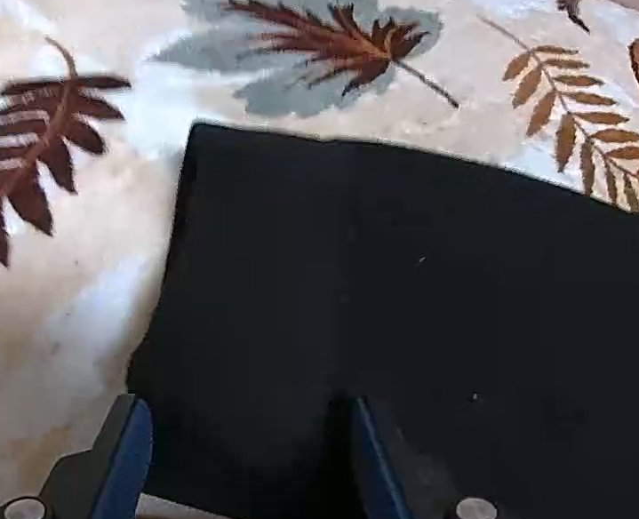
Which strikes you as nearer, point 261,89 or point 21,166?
point 21,166

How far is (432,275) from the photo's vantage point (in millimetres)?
161

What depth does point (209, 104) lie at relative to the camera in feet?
0.699

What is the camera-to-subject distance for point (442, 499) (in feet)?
0.274

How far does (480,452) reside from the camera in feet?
0.449

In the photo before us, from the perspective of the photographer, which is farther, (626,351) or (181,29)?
(181,29)

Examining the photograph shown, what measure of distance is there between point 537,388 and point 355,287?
63 mm

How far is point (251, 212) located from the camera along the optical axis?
160 mm

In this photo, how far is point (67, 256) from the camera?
16.0 cm

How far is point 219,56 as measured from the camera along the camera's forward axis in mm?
235

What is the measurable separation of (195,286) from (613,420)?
0.136 m

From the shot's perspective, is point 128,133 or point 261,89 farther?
point 261,89

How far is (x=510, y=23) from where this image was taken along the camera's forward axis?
339 millimetres

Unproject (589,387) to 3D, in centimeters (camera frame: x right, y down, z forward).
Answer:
(8.7, 3.9, 15.5)

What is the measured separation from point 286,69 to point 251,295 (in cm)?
13.7

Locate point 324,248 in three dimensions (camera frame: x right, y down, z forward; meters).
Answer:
(0.002, -0.003, 0.157)

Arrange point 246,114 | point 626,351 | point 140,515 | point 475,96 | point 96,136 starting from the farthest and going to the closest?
point 475,96 > point 246,114 > point 96,136 > point 626,351 > point 140,515

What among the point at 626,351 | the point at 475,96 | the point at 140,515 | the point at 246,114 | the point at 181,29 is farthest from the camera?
the point at 475,96

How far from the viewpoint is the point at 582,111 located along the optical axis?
0.972 ft

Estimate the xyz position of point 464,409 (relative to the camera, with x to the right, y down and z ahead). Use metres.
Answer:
(0.040, 0.040, 0.141)

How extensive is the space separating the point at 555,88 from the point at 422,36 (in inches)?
3.48

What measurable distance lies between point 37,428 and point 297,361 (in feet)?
0.239

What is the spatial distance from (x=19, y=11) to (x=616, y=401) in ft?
0.994
